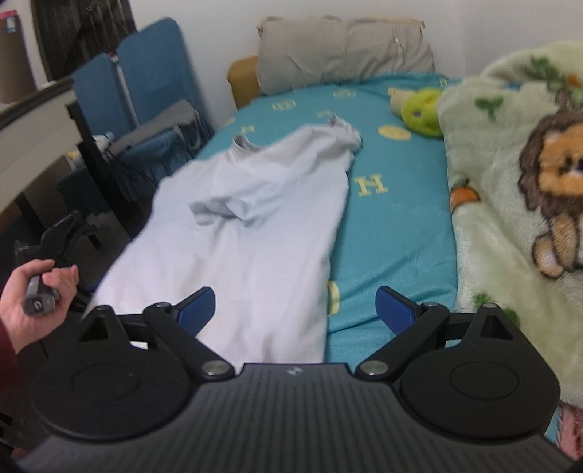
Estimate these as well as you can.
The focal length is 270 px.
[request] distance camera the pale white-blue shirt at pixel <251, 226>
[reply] 33.7 cm.
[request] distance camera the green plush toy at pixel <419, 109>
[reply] 48.2 cm.
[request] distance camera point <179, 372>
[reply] 4.9 cm.
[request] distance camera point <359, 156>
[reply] 44.8 cm.
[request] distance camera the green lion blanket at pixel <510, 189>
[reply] 22.5 cm.
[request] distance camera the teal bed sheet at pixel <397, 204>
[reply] 33.1 cm.
